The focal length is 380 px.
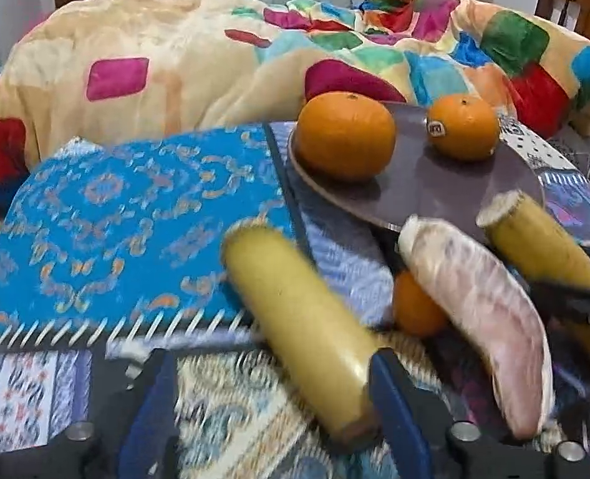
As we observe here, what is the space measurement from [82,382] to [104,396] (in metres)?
0.014

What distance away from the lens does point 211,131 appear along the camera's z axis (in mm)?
312

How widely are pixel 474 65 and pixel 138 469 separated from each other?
79.0 cm

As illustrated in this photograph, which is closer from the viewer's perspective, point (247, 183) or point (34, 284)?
point (34, 284)

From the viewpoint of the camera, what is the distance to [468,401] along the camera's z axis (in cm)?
15.2

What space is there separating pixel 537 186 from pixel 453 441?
0.819 feet

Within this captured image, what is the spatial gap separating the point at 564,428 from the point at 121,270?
250 millimetres

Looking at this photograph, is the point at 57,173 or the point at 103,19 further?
the point at 103,19

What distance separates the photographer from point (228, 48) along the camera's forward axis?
525 mm

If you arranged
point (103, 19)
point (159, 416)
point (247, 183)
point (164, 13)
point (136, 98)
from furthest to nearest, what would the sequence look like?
point (164, 13), point (103, 19), point (136, 98), point (247, 183), point (159, 416)

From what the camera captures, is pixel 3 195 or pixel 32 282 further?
pixel 3 195

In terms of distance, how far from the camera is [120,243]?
0.215 m

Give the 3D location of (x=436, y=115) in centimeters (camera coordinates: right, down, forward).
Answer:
(11.4, -9.9, 28.1)

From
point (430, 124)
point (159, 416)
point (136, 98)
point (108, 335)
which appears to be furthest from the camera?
point (136, 98)

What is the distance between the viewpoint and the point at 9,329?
162mm

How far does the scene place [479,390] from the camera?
15.6 centimetres

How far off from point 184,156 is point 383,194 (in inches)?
6.02

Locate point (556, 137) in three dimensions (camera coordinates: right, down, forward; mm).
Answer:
(537, -214, 632)

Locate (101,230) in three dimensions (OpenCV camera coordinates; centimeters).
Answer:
(-12.3, -0.7, 22.3)

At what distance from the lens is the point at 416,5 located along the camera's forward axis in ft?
2.883

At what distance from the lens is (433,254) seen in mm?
157

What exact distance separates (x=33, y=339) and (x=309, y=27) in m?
0.931

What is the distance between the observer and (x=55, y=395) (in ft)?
0.457
